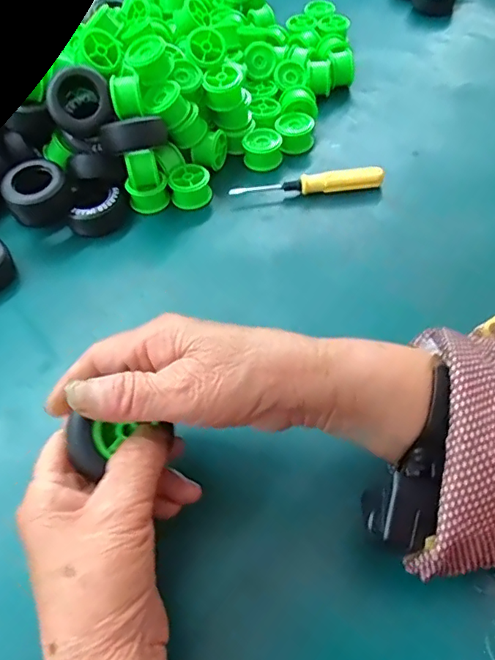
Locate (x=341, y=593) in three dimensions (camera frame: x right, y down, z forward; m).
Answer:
(0.048, 0.134, 0.259)

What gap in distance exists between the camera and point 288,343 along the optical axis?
0.23 metres

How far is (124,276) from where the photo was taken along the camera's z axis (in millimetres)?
383

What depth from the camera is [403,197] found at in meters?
0.42

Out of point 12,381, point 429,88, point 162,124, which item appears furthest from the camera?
point 429,88

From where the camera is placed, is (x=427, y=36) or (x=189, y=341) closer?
(x=189, y=341)

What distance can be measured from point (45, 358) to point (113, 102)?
7.97 inches

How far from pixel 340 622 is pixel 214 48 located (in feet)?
1.38

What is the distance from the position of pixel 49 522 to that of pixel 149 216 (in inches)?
10.87

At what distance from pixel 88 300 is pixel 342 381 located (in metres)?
0.22

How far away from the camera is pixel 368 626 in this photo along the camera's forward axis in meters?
0.25

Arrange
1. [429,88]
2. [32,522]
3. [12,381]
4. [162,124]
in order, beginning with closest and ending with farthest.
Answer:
1. [32,522]
2. [12,381]
3. [162,124]
4. [429,88]

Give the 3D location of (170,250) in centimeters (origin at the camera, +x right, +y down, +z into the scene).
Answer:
(-6.0, -6.2, 40.1)

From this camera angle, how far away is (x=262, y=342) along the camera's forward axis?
0.738ft

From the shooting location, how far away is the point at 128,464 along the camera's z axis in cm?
22.0

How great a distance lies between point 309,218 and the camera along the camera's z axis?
407mm

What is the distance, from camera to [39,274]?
0.39 metres

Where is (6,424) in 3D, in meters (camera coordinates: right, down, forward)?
(-0.151, 0.060, 0.322)

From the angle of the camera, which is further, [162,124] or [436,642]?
[162,124]

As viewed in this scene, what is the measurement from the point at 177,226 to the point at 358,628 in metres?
0.30

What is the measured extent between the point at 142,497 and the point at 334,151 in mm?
358

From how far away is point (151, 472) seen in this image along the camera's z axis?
0.731 feet
